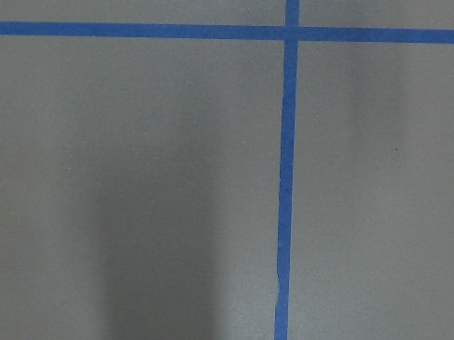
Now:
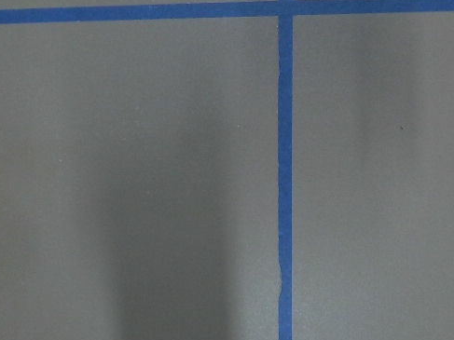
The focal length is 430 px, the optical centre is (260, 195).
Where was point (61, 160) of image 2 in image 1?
[69, 168]
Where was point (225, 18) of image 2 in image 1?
[234, 39]
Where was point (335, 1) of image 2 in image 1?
[337, 29]
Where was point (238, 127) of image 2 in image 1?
[242, 142]
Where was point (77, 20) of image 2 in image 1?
[92, 34]
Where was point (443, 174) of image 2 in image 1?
[433, 194]
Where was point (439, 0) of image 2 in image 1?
[433, 33]
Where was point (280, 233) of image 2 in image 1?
[279, 245]
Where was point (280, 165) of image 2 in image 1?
[281, 180]
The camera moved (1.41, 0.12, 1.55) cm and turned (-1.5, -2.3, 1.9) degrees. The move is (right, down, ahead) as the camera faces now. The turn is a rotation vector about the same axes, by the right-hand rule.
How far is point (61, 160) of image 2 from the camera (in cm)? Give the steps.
In image 1: (69, 168)
Lens distortion: small
Corrected for the turn = (69, 168) rotated by (1.5, 2.3, -1.9) degrees = (88, 163)
Disparity in x = 88 − 61 = 27 px
Pixels from centre = 88 − 260 = -172 px
Depth = (focal length × move right − pixels from centre × move ahead) / disparity = (430 × 1.41 − (-172) × 1.55) / 27 = (606.3 − (-266.6)) / 27 = 872.9 / 27 = 32.3 cm
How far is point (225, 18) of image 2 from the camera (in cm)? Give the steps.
In image 1: (234, 39)
Lens distortion: small
Corrected for the turn = (234, 39) rotated by (1.5, 2.3, -1.9) degrees = (246, 27)
Disparity in x = 246 − 225 = 21 px
Pixels from centre = 246 − 260 = -14 px
Depth = (focal length × move right − pixels from centre × move ahead) / disparity = (430 × 1.41 − (-14) × 1.55) / 21 = (606.3 − (-21.7)) / 21 = 628 / 21 = 29.9 cm
